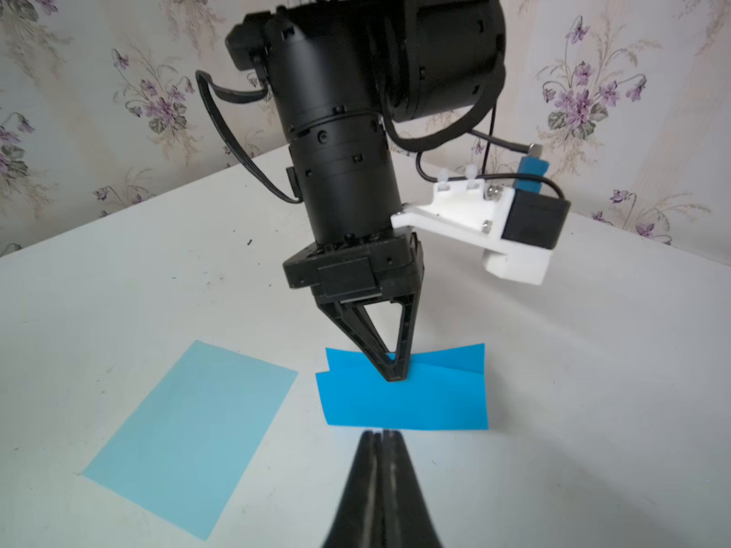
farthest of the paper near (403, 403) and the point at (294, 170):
The paper near (403, 403).
